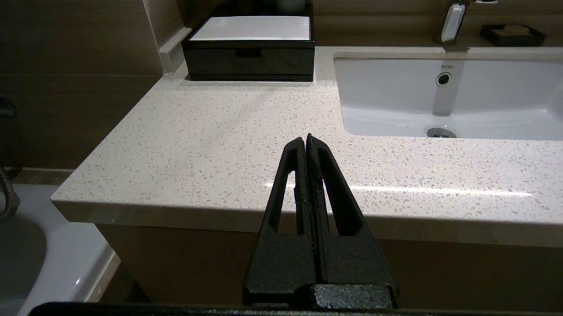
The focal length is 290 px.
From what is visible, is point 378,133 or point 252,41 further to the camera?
point 378,133

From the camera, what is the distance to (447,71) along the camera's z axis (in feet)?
1.942

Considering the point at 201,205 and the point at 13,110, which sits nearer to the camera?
the point at 201,205

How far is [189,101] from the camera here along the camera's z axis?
17.56 inches

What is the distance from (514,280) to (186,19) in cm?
70.8

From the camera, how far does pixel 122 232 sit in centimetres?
34.7

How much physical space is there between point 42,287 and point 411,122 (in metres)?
0.757

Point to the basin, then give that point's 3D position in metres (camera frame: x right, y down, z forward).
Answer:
(396,87), at (0.250, -0.166, 0.623)

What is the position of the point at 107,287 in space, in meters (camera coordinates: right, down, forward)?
(-0.297, 0.211, 0.492)

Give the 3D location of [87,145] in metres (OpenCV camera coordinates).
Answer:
(-0.453, -0.044, 0.669)

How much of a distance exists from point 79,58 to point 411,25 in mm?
681

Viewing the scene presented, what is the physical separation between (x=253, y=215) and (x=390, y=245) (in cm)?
15.2

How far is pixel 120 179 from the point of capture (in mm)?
321

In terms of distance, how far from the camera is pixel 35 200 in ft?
2.000

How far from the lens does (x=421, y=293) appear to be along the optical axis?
1.233ft

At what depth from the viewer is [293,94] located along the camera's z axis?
0.456 m

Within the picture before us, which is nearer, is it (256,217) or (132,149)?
(256,217)

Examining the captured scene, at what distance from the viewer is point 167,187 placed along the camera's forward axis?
309 mm
